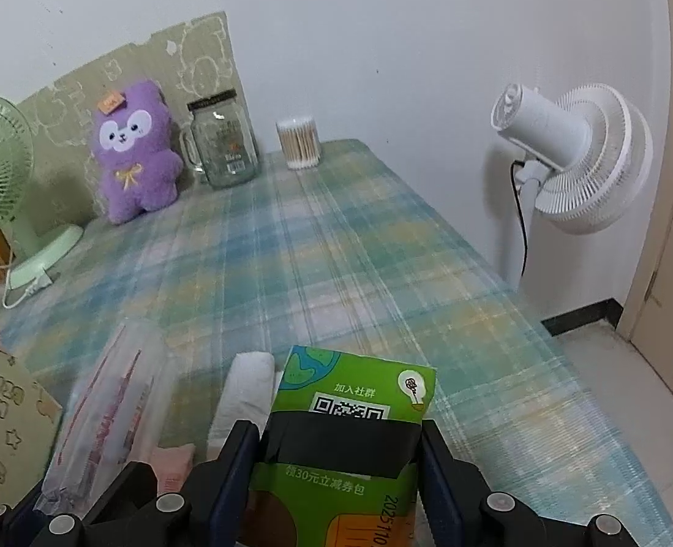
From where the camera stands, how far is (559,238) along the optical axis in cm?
88.2

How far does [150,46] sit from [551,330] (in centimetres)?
128.5

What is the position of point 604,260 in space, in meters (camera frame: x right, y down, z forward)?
(0.825, -0.076, 0.957)

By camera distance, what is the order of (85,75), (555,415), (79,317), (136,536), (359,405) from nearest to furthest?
(136,536) → (359,405) → (555,415) → (79,317) → (85,75)

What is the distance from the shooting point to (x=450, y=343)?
0.711 feet

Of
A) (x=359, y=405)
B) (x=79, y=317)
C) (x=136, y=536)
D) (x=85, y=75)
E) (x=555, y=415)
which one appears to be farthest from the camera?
(x=85, y=75)

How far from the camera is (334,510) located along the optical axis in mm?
84

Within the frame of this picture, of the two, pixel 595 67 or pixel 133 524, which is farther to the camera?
pixel 595 67

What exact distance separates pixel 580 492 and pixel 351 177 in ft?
1.367

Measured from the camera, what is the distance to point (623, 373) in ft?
3.036

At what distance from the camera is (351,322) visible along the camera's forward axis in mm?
247

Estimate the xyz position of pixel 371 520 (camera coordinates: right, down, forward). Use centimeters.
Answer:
(0.9, 6.2, 8.1)

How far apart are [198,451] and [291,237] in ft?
0.731

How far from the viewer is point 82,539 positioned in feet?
0.173

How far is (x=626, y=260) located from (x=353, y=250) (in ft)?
3.679

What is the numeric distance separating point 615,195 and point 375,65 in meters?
0.438

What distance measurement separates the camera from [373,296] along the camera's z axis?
0.265 m

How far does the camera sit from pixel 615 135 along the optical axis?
1.435 ft

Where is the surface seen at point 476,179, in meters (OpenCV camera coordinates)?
(0.289, -0.203, 0.737)

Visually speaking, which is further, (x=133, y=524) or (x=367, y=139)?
(x=367, y=139)

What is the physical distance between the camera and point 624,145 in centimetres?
41.8

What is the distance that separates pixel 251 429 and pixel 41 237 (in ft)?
2.229

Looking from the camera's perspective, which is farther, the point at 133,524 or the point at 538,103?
the point at 538,103
